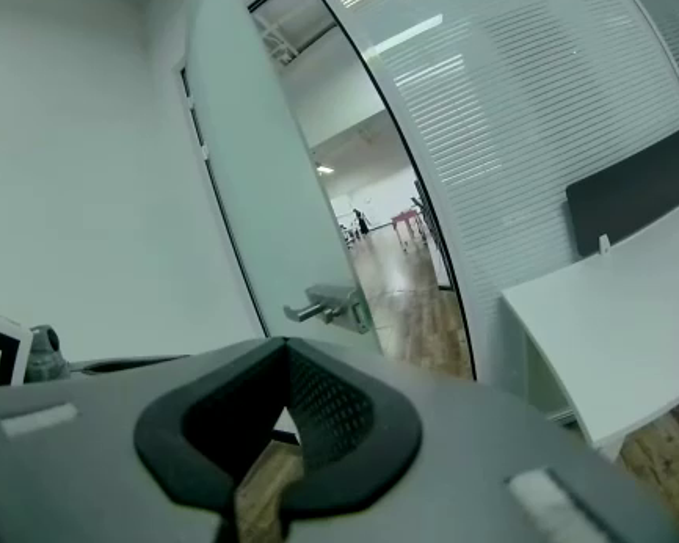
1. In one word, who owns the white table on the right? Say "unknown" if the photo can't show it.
Unknown
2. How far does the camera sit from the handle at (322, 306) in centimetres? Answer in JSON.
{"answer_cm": 47.1}
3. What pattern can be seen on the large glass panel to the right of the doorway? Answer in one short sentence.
It has thin, closely spaced horizontal stripes.
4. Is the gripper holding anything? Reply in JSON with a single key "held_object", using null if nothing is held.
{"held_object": null}
